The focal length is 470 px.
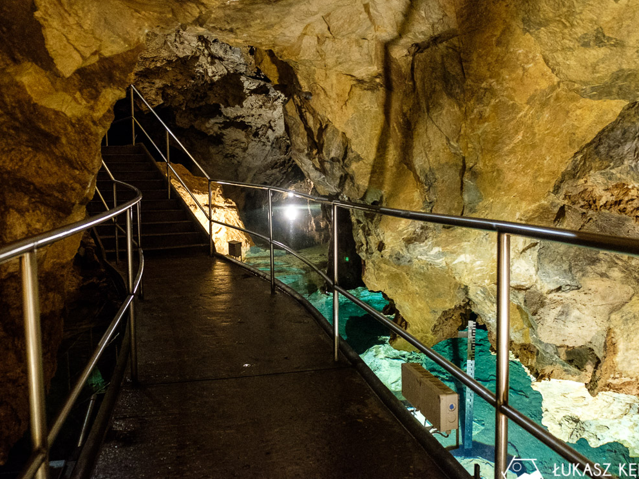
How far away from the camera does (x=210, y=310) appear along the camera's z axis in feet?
12.5

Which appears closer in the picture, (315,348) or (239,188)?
(315,348)

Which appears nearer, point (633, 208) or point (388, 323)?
point (388, 323)

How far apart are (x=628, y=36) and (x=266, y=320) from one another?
14.1ft

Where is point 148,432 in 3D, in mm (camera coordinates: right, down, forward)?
(-734, 828, 2017)

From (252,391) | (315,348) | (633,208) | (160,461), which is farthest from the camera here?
(633,208)

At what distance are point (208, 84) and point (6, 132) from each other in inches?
286

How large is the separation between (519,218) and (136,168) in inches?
254

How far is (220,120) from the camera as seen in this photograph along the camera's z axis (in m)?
11.3

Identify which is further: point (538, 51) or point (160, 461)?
point (538, 51)

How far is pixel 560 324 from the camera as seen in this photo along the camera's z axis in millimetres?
6901

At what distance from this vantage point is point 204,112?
36.5 feet

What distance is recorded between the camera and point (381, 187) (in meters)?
7.24

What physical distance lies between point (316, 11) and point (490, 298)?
5190 mm

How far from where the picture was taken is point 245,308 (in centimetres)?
386

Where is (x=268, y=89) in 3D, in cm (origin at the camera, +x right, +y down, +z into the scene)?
(-119, -353, 1097)

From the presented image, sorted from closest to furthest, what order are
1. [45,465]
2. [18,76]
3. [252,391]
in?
[45,465] → [252,391] → [18,76]

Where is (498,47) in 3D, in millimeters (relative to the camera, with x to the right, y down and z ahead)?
(1978, -2121, 5164)

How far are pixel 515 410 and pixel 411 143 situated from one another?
5.57 meters

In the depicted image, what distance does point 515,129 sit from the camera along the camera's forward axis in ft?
18.3

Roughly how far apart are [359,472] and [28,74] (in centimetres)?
379

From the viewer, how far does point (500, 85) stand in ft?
17.5

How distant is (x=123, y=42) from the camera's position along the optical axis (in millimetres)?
4199
